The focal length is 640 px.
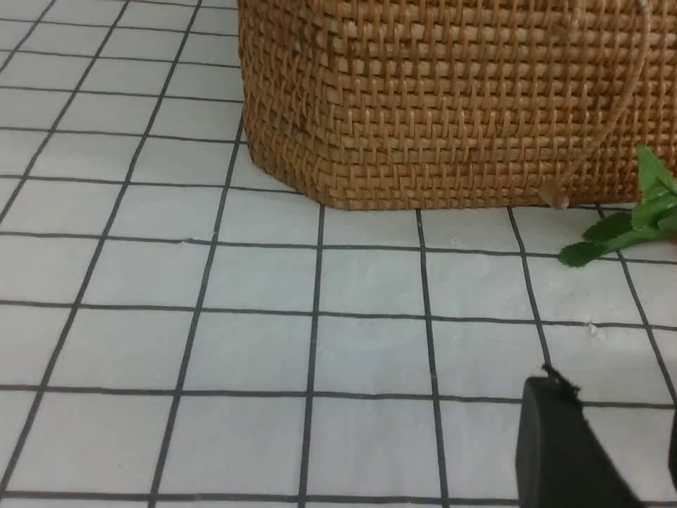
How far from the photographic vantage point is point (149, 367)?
242mm

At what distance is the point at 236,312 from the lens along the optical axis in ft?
0.860

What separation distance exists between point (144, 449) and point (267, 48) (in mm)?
169

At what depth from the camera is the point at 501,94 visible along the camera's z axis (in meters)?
0.270

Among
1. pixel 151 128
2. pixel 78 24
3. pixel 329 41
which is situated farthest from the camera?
pixel 78 24

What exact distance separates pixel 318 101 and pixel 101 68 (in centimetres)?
18.0

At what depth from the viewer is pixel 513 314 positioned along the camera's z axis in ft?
0.880

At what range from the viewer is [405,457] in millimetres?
221

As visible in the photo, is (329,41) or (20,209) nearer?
(329,41)

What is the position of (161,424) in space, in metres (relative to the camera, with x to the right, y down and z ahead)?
(-0.061, 0.060, 0.226)

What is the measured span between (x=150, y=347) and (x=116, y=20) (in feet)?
0.887

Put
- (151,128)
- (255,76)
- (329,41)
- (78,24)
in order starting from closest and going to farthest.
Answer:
(329,41) < (255,76) < (151,128) < (78,24)

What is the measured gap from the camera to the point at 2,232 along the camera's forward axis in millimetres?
288

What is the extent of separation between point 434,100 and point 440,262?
7.2 cm

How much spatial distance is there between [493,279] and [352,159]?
83mm

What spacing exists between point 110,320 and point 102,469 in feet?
0.206

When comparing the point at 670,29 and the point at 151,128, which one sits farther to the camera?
the point at 151,128

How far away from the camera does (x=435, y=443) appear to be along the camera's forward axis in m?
0.225

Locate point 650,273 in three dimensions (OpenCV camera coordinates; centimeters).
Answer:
(14.5, 0.9, 29.0)

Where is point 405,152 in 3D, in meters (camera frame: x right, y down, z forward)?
(0.030, -0.046, 0.286)

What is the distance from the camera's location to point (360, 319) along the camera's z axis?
262 millimetres

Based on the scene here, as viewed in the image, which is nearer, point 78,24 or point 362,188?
point 362,188

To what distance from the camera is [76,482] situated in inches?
8.31
